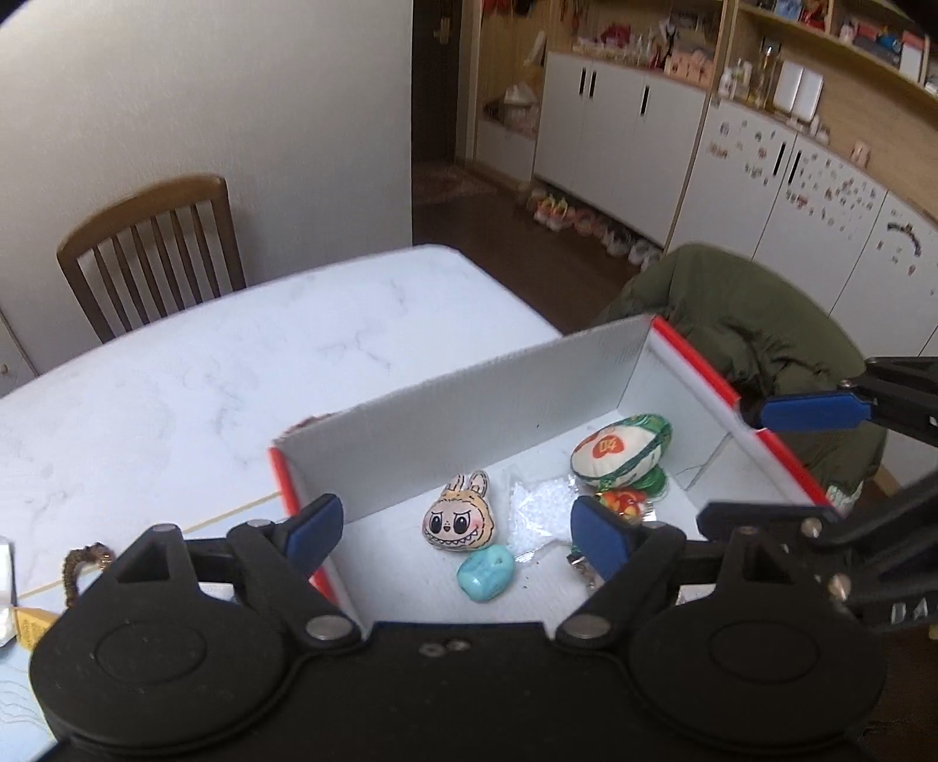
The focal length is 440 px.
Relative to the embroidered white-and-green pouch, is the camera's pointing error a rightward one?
no
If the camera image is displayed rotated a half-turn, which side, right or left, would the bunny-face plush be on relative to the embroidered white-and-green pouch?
right
